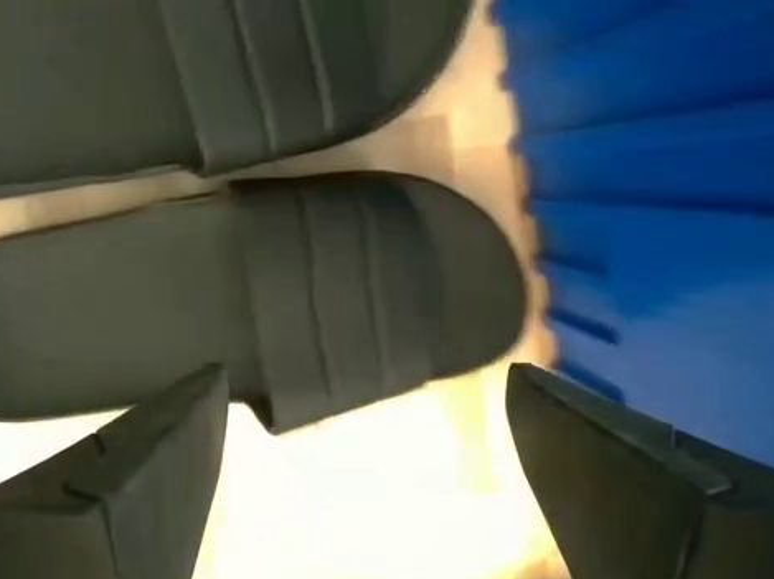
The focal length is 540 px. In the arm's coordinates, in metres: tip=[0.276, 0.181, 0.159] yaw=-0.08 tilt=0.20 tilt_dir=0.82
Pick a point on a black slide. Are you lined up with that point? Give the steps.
Black slide: pixel (330, 282)
Where the gripper would land: (319, 279)
Gap right in the picture ~ 0.004 m
Gap up in the picture ~ -0.002 m
Picture right, in the arm's axes = (cos(yaw), sin(yaw)) = (cos(-0.08), sin(-0.08)) = (0.997, -0.080)
Picture up, in the arm's axes = (-sin(yaw), cos(yaw)) = (0.080, 0.997)
Move = gap right * picture right + gap up * picture up = 0.004 * (0.997, -0.080) + (-0.002) * (0.080, 0.997) = (0.004, -0.002) m
New position = tip + move = (0.276, 0.181) + (0.004, -0.002) = (0.280, 0.179) m
Distance to move = sqrt(0.004**2 + (-0.002)**2) = 0.004 m
Lined up (within 0.02 m)? 0.004 < 0.02, so yes
